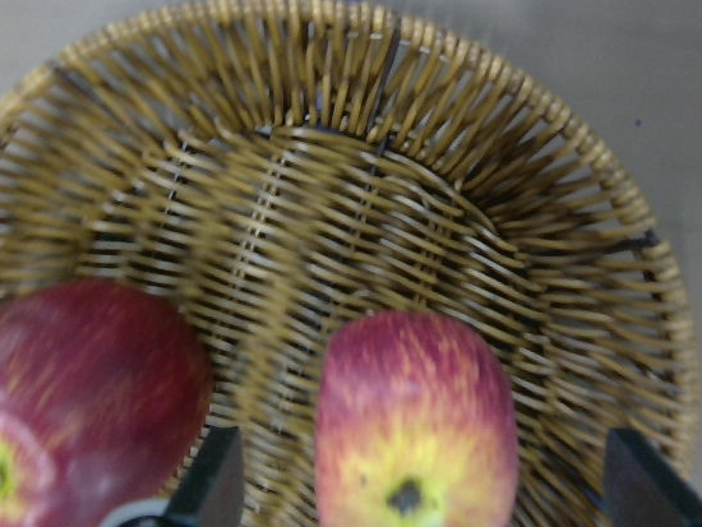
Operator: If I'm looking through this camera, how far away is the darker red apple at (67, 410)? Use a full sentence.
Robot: Measured from the camera, the darker red apple at (67, 410) is 6.8 inches away.
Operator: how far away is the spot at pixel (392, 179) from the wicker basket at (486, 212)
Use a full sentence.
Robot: The real-world distance between the wicker basket at (486, 212) and the spot at pixel (392, 179) is approximately 1.5 inches.
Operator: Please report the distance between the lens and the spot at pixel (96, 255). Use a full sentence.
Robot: Seen from the camera, the spot at pixel (96, 255) lies at a depth of 9.5 inches.
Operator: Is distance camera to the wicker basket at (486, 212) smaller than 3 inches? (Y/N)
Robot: N
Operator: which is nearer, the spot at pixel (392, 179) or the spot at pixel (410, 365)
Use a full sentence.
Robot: Between the spot at pixel (392, 179) and the spot at pixel (410, 365), the one that comes first in depth is the spot at pixel (410, 365).
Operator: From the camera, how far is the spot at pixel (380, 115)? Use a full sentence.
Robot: The spot at pixel (380, 115) sits 8.3 inches from the camera.
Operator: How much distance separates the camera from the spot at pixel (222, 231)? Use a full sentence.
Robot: The distance from the camera to the spot at pixel (222, 231) is 9.2 inches.
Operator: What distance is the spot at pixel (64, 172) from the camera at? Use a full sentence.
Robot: The range from the camera to the spot at pixel (64, 172) is 8.8 inches.
